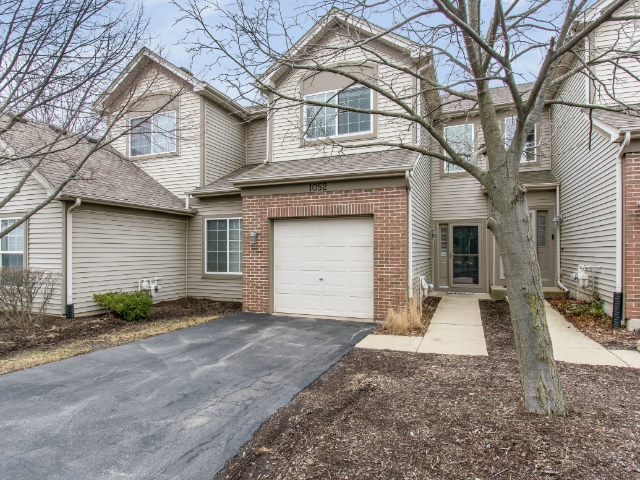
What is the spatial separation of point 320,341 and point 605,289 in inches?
233

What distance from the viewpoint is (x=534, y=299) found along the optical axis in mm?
3273

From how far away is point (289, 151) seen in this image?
1040 cm

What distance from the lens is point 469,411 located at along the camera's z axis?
3.47m

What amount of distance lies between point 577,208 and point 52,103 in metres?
11.7

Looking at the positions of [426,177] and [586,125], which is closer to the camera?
[586,125]

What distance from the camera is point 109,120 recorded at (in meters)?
7.76

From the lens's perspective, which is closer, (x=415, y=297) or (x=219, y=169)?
(x=415, y=297)

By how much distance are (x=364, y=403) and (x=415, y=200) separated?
6.14 metres

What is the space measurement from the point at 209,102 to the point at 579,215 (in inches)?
427

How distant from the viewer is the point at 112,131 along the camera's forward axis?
11.8 m

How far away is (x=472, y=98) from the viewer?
3.30 metres

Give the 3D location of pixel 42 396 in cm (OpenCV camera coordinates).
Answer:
(-311, 175, 423)

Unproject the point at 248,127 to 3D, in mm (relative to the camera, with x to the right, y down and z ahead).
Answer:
(-2642, -4151, 13980)

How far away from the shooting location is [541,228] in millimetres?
11796

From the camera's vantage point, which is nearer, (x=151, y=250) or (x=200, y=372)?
(x=200, y=372)

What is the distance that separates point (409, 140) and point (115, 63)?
6407 millimetres

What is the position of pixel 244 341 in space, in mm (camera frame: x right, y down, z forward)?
(-1317, 1759, 6628)

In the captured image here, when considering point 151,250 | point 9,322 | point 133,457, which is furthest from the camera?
point 151,250

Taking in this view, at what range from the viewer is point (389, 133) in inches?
373

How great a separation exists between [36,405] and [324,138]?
793 centimetres

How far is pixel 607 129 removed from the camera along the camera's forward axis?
24.5ft

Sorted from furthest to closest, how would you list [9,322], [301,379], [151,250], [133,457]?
1. [151,250]
2. [9,322]
3. [301,379]
4. [133,457]
